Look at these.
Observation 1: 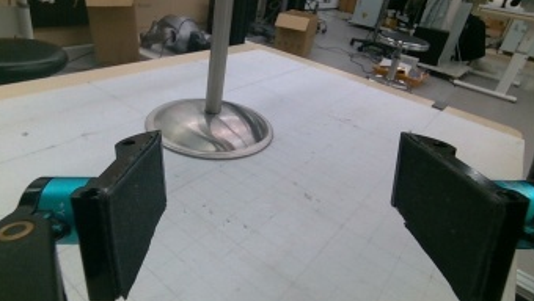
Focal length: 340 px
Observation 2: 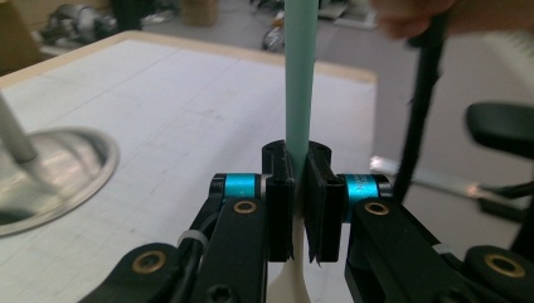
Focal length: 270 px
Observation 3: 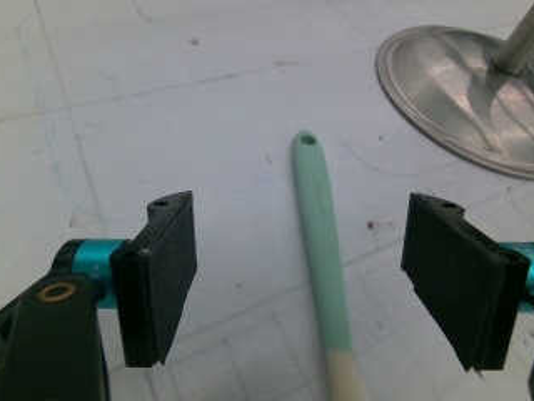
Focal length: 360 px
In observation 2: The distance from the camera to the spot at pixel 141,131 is 32.4 cm.
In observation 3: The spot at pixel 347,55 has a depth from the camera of 24.2 cm.
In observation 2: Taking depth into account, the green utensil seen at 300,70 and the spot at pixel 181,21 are 325.1 cm apart.
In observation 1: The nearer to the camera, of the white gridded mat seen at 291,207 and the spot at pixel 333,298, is the spot at pixel 333,298.
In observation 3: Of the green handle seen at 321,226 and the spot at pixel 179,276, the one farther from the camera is the green handle seen at 321,226.
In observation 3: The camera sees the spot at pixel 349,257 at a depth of 15.2 cm.
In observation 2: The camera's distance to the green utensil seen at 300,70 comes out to 7.9 cm.
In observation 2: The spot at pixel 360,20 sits 319.4 cm from the camera.
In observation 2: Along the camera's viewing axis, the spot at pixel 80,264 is 19.7 cm out.
